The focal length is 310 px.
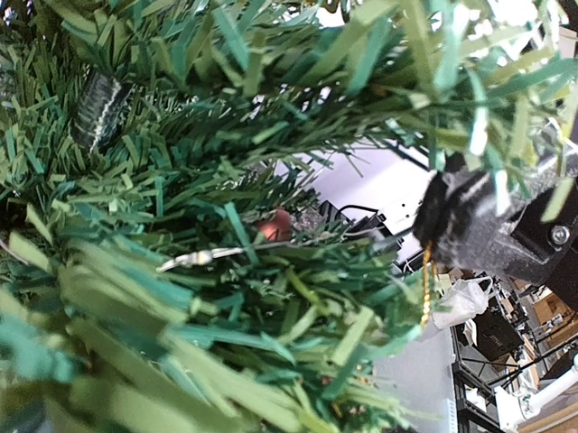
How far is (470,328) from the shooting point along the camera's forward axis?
2.695 m

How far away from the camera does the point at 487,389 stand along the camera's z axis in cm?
69.0

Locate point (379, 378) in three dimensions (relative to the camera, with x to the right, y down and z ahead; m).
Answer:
(0.171, 0.279, 0.470)

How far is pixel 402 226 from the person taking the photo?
0.480 meters

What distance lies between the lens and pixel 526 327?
121.66 inches

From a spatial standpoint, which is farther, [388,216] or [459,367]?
[459,367]

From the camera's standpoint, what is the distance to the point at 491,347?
2835 millimetres

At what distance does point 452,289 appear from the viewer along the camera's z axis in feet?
2.434

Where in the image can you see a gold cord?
[426,284]

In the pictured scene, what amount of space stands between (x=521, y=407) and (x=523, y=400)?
0.023 meters

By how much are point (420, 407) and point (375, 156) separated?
558 mm

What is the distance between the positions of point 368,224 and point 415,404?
370 millimetres

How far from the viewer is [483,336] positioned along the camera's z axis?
2.831 m

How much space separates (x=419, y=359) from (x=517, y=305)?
3730 millimetres

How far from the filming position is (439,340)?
0.703m

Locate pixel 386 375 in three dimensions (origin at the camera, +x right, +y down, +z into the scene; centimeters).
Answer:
(18.7, 28.3, 48.4)

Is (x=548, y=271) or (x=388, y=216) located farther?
(x=388, y=216)
